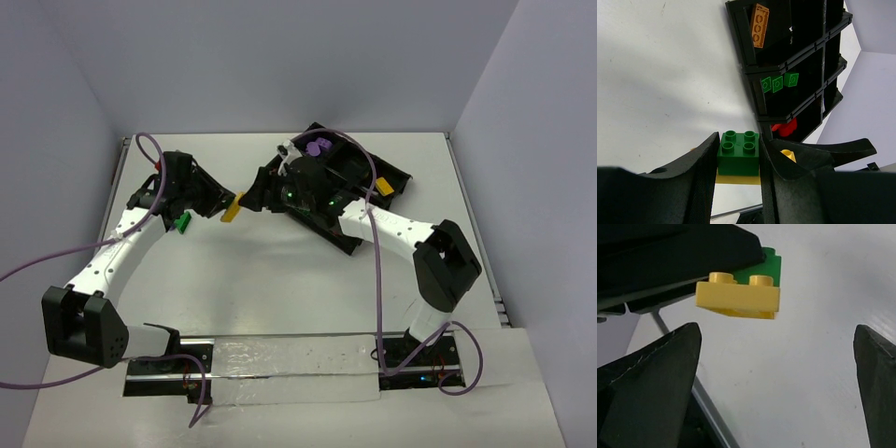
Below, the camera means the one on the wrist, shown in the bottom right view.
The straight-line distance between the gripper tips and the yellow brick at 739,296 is 2.6cm.
